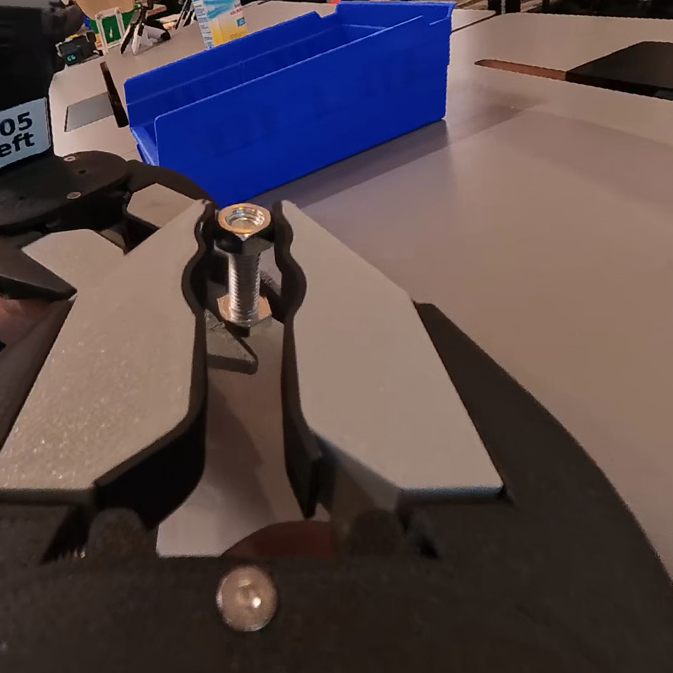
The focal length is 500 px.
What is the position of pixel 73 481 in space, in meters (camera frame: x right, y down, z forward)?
(-0.034, 0.018, 0.063)

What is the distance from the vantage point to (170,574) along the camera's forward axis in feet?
0.177

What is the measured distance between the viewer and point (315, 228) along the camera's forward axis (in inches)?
4.59

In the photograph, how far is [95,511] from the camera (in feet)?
0.204

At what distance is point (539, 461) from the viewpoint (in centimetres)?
7.7

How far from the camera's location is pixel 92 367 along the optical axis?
7.7cm

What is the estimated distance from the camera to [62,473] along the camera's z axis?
0.208 ft

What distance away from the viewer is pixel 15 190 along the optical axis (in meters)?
0.195

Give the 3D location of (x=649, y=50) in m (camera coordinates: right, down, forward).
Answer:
(0.301, -0.285, 0.518)

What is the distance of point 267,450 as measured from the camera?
0.800ft

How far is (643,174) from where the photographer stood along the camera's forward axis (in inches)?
14.12
